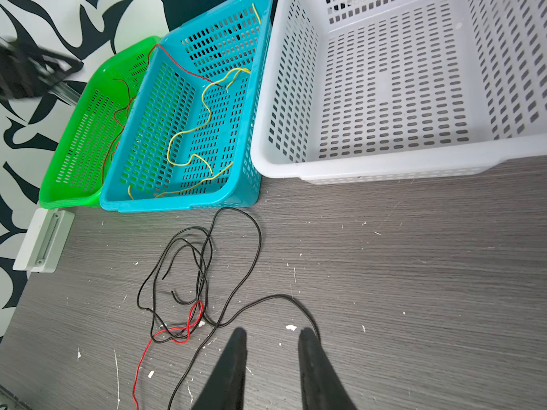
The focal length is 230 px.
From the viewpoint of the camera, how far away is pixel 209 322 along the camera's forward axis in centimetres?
32.2

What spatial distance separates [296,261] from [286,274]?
20 mm

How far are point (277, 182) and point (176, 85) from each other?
0.308 m

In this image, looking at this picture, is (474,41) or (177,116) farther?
(177,116)

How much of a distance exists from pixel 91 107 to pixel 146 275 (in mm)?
441

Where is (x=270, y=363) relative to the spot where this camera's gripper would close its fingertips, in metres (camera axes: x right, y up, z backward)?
(-0.005, -0.122, -0.174)

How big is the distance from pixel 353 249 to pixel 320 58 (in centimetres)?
29.9

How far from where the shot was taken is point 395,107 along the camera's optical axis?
0.301 metres

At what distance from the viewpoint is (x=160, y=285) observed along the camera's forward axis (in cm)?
38.7

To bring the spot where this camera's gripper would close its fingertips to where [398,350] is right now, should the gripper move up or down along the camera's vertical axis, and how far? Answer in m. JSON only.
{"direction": "down", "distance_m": 0.080}

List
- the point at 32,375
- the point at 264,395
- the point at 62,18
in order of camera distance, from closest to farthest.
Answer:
1. the point at 264,395
2. the point at 32,375
3. the point at 62,18

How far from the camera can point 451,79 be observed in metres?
0.277

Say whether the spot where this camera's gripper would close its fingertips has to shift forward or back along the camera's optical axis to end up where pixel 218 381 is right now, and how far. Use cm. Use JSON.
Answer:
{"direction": "back", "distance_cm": 2.9}

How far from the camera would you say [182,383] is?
1.016ft

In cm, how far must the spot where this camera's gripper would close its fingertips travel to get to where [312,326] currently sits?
19.0

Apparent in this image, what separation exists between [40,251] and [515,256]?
820 mm

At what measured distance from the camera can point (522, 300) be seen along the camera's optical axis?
19.4 cm

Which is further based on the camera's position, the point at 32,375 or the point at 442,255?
the point at 32,375

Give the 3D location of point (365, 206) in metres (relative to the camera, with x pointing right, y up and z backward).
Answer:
(0.113, -0.002, -0.281)

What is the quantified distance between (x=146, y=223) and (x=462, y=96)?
530 millimetres

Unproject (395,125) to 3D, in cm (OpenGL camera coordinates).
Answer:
(15.6, 9.5, -29.2)

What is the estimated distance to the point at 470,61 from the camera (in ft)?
0.882

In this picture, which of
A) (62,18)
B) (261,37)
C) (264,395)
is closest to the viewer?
(264,395)

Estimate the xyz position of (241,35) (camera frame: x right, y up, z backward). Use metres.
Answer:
(-0.058, 0.287, -0.421)

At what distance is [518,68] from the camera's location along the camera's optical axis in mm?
200

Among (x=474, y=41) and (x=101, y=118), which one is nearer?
(x=474, y=41)

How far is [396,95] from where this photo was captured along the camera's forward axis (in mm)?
306
